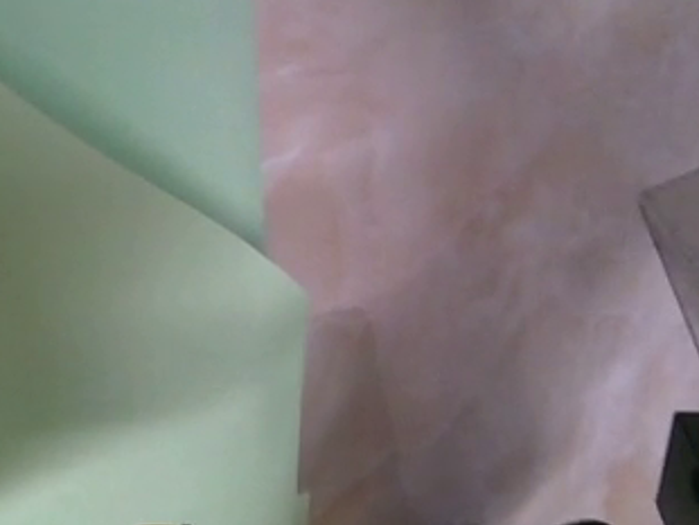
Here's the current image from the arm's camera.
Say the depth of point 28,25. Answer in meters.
Depth: 0.096 m.
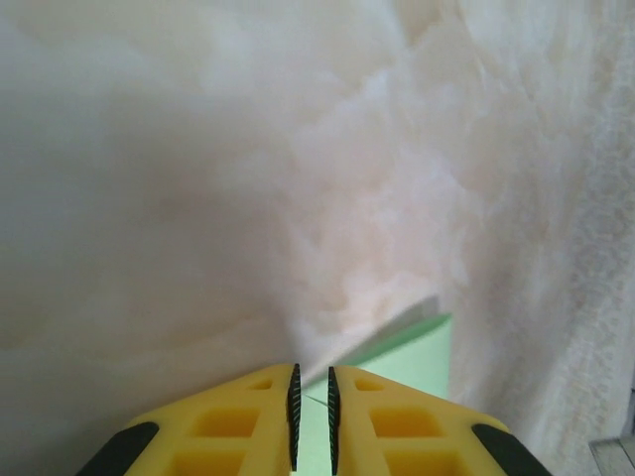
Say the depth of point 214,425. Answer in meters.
Depth: 0.072 m.
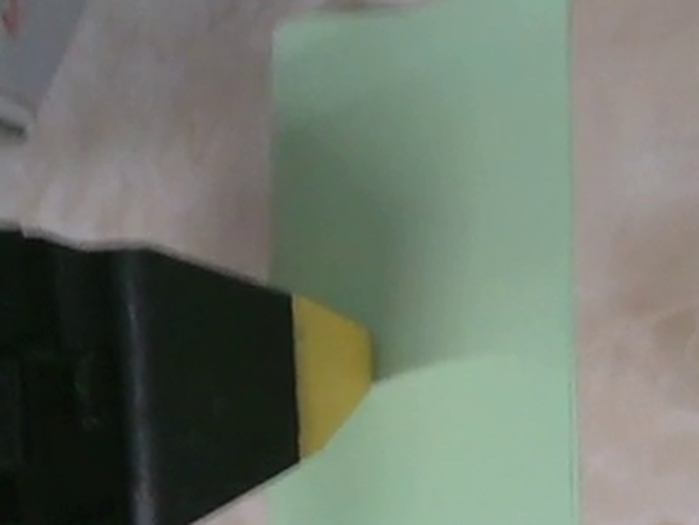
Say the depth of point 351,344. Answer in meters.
Depth: 0.224 m.
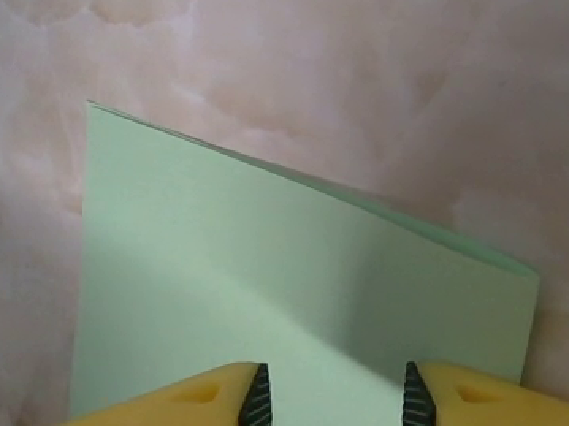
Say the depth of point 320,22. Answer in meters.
Depth: 0.093 m.
